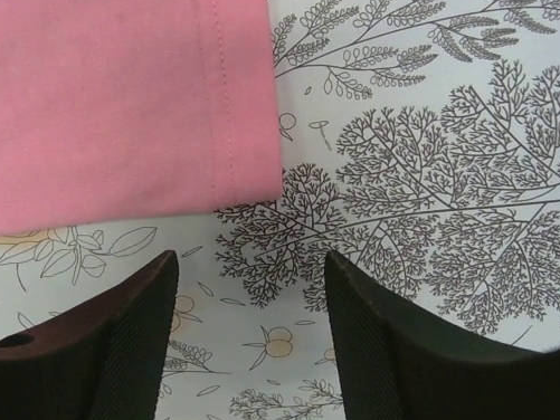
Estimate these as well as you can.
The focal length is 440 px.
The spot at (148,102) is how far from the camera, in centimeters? Around 14.4 centimeters.
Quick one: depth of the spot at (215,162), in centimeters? The spot at (215,162) sits about 15.3 centimeters away.
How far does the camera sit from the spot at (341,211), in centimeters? Looks like 16.4 centimeters.
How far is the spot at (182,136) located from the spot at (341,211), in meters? It's about 0.063 meters.
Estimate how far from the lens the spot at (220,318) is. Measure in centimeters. Depth: 17.6 centimeters.
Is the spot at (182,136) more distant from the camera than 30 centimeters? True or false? False.
